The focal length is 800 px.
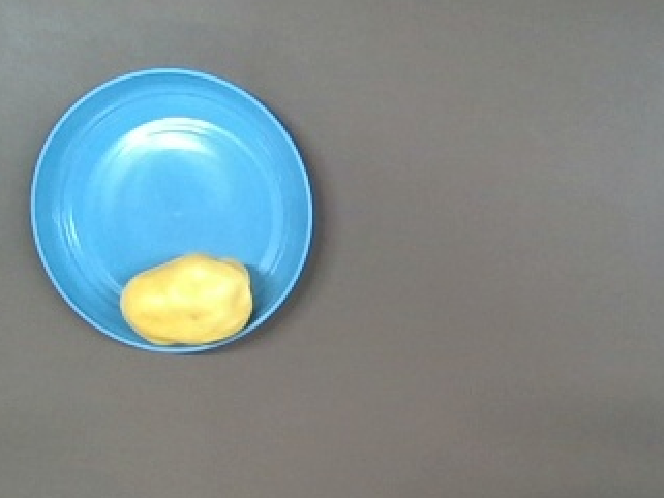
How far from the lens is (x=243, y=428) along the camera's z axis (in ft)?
1.975

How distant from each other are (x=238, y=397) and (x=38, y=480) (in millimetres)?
170

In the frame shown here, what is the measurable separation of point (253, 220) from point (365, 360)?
13.3 centimetres

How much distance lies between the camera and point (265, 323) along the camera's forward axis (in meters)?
0.596

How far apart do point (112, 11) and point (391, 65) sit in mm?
202

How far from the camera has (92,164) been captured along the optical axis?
587 mm

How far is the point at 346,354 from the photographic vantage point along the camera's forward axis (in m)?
0.596

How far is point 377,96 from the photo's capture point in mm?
584

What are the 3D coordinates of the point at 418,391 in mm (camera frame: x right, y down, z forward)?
(65, 108, 596)

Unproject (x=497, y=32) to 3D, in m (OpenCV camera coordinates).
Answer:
(0.118, -0.153, 0.578)

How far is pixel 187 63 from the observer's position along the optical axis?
58.7 cm

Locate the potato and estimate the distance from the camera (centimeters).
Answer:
(187, 300), 54.6 centimeters

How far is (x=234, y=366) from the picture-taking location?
0.599 m

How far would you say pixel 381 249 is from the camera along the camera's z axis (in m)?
0.591

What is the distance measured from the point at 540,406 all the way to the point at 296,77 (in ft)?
0.991
